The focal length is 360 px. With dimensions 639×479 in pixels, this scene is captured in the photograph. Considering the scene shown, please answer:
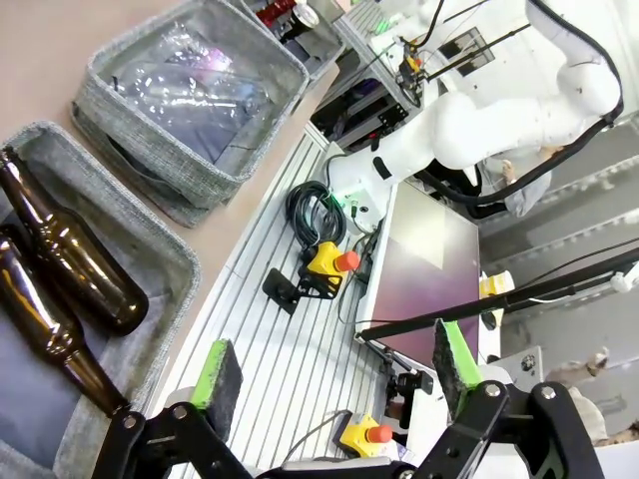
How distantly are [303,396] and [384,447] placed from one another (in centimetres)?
19.1

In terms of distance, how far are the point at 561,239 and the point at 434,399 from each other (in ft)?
8.07

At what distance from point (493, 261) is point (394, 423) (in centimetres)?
260.9

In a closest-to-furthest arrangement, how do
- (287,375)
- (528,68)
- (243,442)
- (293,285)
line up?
1. (243,442)
2. (287,375)
3. (293,285)
4. (528,68)

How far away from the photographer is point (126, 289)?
0.28 metres

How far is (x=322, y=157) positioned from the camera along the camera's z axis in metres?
0.93

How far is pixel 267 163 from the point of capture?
1.843 feet

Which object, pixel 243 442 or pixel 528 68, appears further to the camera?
pixel 528 68

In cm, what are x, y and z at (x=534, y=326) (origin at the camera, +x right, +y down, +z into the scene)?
(175.7, 67.1, 256.2)

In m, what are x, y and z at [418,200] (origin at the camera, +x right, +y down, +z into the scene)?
(0.306, -0.140, 1.093)

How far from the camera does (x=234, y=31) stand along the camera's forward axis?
1.594 feet

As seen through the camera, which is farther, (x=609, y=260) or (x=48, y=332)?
(x=609, y=260)

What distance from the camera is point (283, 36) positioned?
58.8 cm

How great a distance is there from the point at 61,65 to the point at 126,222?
24.6 cm

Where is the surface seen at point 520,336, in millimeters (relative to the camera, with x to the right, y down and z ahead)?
(1661, 762, 2624)

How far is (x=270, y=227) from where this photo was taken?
71.7cm

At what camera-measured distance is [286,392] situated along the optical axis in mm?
605

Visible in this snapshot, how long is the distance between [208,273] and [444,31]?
2553 mm

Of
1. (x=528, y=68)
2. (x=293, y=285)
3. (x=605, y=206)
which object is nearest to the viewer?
(x=293, y=285)

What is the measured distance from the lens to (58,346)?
229 mm

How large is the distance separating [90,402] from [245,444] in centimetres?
30.6

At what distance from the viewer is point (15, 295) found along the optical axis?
212 millimetres

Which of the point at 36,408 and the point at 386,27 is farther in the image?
the point at 386,27
